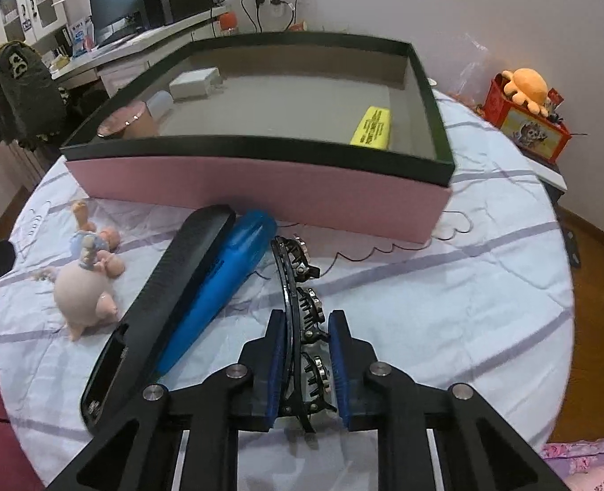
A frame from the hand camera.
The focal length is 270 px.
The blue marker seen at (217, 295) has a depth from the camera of 12.9 centimeters.
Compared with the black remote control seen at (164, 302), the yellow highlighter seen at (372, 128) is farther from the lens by 7.3 centimeters.
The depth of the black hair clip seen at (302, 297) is 12.3 centimeters.
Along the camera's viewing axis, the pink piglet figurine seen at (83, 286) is 11.7 centimeters out.
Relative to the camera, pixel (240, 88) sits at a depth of 26.9 centimeters.
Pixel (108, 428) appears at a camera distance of 4.6 centimeters.
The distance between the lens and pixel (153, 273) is 13.6 centimeters.
